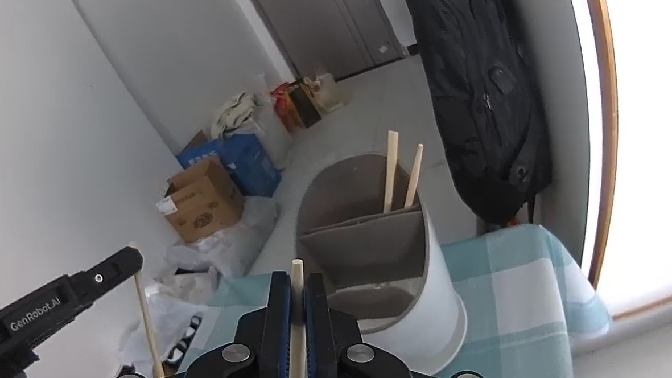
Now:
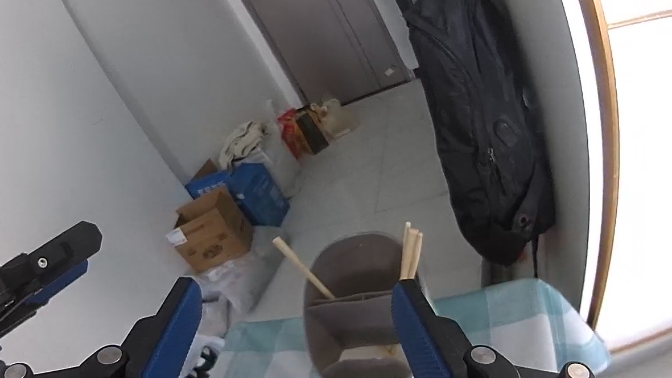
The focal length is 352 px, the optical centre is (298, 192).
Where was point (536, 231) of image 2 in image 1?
[533, 189]
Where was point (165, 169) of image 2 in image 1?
[156, 139]
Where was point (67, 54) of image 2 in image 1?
[60, 24]
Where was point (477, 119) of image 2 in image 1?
[472, 63]
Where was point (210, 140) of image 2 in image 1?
[203, 114]
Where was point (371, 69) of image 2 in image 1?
[365, 46]
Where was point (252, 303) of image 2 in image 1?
[243, 272]
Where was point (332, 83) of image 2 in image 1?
[325, 59]
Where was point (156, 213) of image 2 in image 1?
[147, 182]
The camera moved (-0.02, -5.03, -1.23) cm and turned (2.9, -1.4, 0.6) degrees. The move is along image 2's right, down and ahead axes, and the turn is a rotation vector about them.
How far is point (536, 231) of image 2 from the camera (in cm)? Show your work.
Same point in image 1: (533, 189)
Lens distortion: too large to triangulate
Depth ≈ 46.9 cm
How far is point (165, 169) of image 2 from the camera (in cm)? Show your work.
Same point in image 1: (156, 139)
Lens distortion: too large to triangulate
Depth ≈ 143.0 cm
